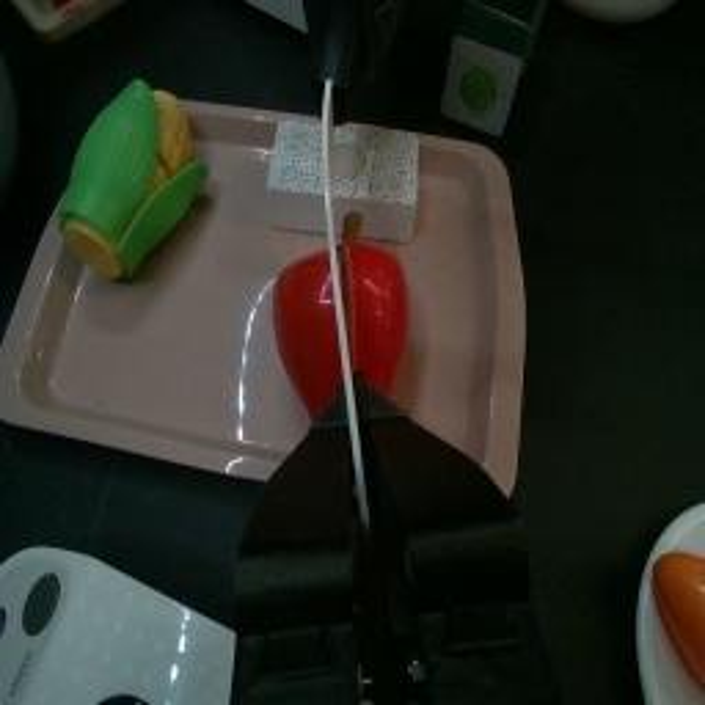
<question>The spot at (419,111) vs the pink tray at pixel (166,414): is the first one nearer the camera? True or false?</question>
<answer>False.</answer>
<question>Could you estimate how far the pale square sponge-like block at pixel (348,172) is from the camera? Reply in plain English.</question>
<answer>21.6 centimetres or so.</answer>
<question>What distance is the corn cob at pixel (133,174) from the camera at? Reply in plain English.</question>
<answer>The depth is 19.7 centimetres.</answer>
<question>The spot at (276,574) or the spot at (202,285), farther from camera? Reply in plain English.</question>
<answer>The spot at (202,285) is farther.</answer>
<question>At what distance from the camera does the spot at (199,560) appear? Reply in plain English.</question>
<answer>It's 17.7 centimetres away.</answer>
